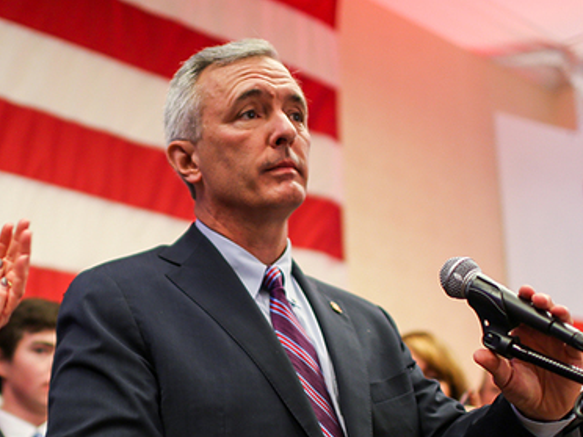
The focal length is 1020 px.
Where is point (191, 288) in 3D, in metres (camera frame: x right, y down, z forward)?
(-0.16, 0.12, 1.67)

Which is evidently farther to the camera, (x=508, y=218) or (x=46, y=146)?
(x=508, y=218)

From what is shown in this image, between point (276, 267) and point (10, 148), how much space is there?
5.84ft

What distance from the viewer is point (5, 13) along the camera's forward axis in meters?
3.39

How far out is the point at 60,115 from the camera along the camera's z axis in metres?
3.48

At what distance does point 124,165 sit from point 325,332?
2040 mm

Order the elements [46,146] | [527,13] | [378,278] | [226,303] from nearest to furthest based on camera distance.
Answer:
1. [226,303]
2. [46,146]
3. [378,278]
4. [527,13]

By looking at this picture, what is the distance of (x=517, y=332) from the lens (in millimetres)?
1490

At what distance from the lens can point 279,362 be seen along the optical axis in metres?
1.57

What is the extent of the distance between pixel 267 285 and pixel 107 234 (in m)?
1.85

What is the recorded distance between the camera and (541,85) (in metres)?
6.20

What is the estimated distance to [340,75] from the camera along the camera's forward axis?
491 centimetres

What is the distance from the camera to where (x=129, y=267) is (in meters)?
1.69

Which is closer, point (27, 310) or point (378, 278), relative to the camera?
point (27, 310)

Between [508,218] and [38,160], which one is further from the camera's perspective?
[508,218]

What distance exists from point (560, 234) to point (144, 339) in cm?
414

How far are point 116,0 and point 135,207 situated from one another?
2.53ft

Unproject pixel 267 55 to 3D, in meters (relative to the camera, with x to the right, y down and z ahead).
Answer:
(-0.05, -0.31, 2.00)

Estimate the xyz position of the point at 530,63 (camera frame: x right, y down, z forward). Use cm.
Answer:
(136, -88, 601)

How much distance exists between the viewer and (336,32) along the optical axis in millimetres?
4579

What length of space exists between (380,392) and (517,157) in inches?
154

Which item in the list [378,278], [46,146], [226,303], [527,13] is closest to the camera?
[226,303]

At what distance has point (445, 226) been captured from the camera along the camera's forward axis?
5.27 m
